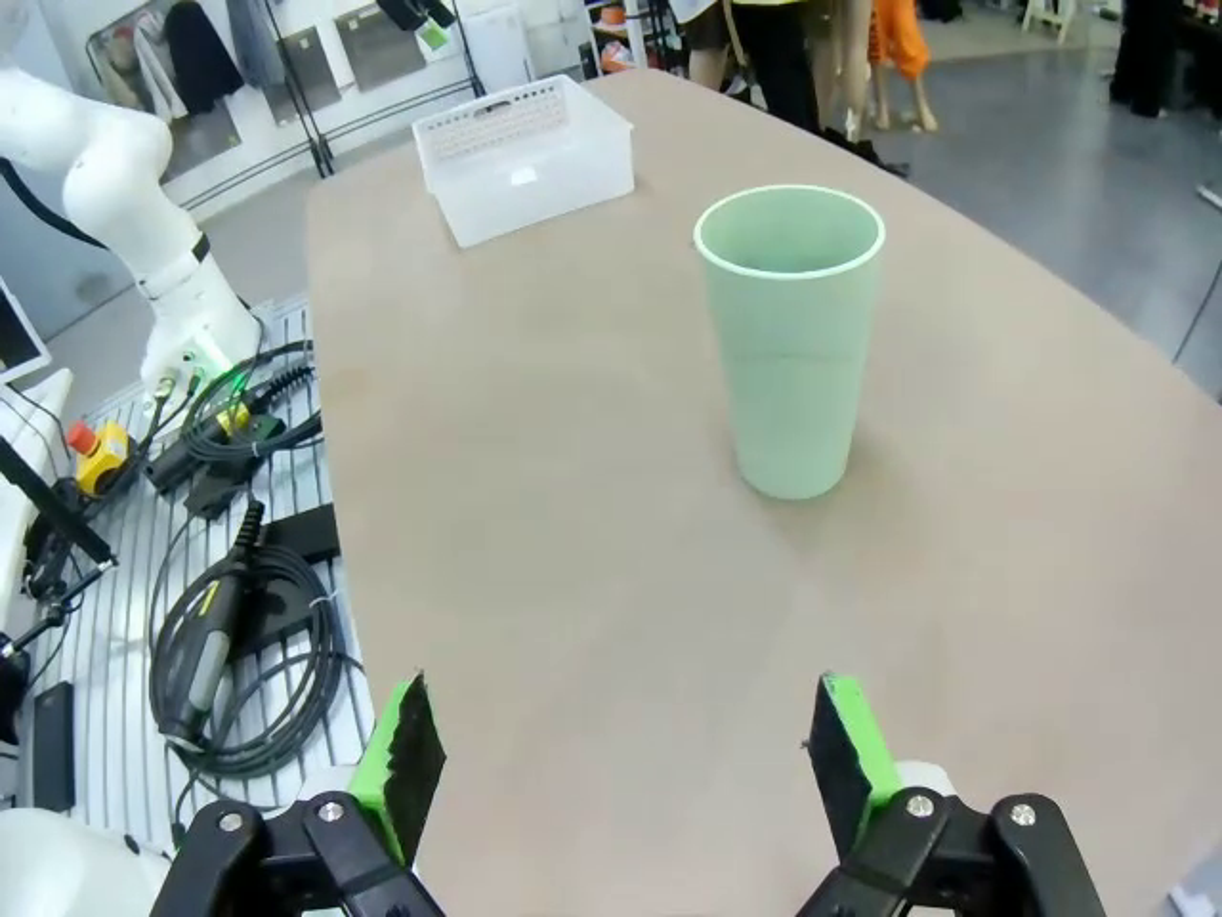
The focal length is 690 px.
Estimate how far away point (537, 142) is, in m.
0.836
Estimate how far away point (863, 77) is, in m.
2.013
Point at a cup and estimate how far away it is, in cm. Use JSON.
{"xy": [787, 342], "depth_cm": 29.5}
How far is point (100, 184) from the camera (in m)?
0.574
